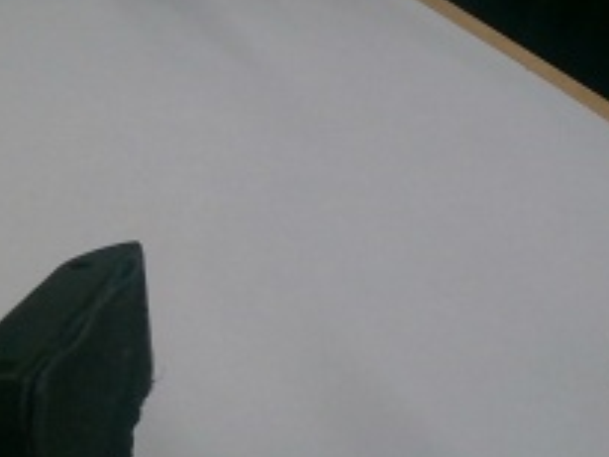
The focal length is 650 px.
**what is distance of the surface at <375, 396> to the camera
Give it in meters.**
Looks like 0.194 m.

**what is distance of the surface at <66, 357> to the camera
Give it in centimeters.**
About 6.9 cm.

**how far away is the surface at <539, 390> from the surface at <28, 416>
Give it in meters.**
roughly 0.188 m

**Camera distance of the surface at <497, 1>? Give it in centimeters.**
Roughly 153.0 cm from the viewpoint.

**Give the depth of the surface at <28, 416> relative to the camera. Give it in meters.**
Somewhere near 0.063 m.

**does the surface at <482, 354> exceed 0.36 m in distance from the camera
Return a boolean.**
False

